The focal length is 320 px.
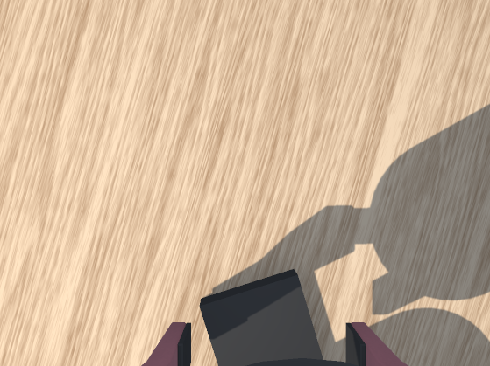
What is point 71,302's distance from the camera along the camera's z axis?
0.529 ft

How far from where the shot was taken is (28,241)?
15.9 centimetres

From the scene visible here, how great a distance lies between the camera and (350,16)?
0.532ft

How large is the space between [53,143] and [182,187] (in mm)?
66

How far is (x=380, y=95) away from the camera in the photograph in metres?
0.165

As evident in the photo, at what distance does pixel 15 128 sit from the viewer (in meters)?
0.156

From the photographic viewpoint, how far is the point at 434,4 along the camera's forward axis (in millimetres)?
164

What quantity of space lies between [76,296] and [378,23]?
205 mm

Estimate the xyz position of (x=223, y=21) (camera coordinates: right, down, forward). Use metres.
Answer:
(-0.010, -0.080, 0.159)

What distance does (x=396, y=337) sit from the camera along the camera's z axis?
0.170 m

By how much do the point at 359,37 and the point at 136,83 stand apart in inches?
4.50

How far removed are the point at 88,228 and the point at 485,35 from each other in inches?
8.89

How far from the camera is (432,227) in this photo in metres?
0.169

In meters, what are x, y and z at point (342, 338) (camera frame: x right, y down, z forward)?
(0.051, 0.081, 0.169)
